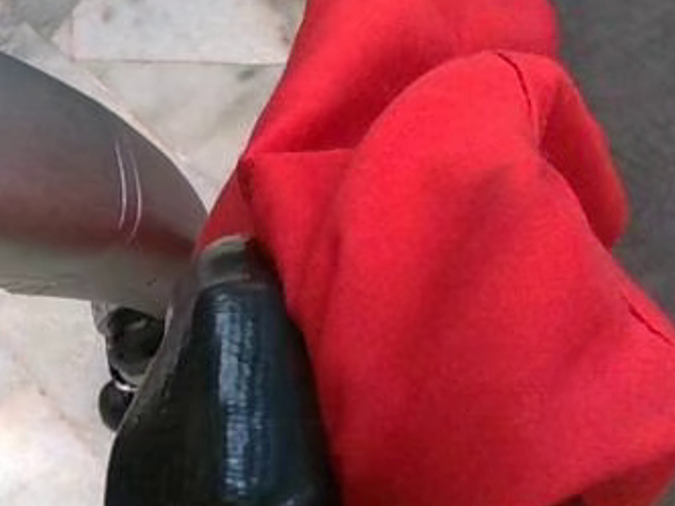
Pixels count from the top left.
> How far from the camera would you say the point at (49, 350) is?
34.6 in
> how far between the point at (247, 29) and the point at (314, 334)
41.5 in
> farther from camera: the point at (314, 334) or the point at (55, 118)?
the point at (55, 118)
